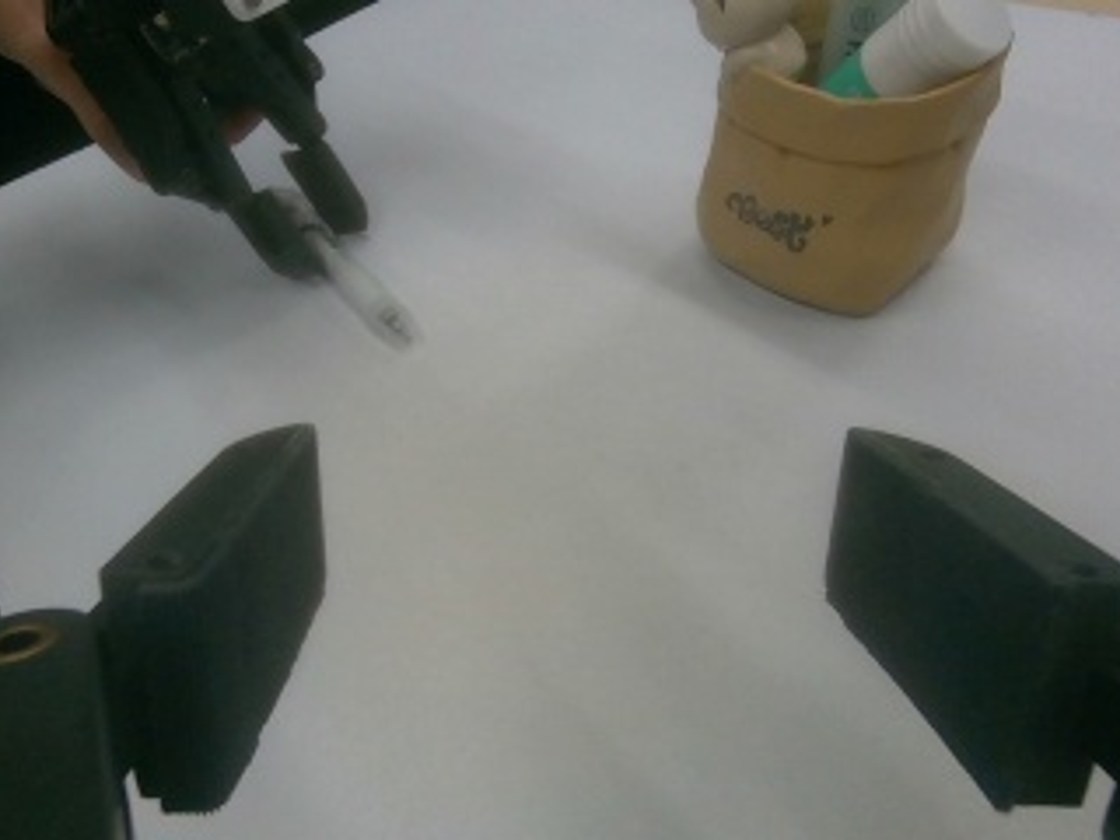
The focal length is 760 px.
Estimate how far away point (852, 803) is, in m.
0.162
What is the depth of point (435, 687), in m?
0.198
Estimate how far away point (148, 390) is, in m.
0.301
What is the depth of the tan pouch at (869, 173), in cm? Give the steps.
True size ≈ 7.7 cm
Endpoints: (715, 140), (964, 194)
Apparent size = √((964 - 715)² + (194 - 140)²) = 255 px
Depth = focal length × true size / apparent size = 760 × 7.7 / 255 = 22.9 cm
